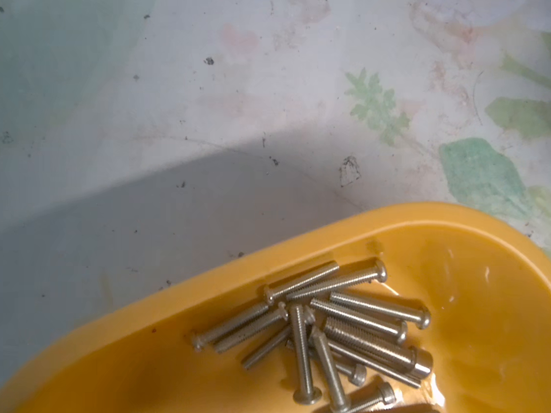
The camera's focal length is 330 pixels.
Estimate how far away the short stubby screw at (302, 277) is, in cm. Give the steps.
Real size: about 3.2 cm
Endpoints: (263, 297), (335, 261)
Size in the image = sqrt((335 - 263)^2 + (297 - 261)^2) = 80 px
Depth = focal length * real size / size in the image = 330 * 3.2 / 80 = 13.2 cm
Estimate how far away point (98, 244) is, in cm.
13.2
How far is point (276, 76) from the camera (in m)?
0.141
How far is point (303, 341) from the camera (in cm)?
13.6
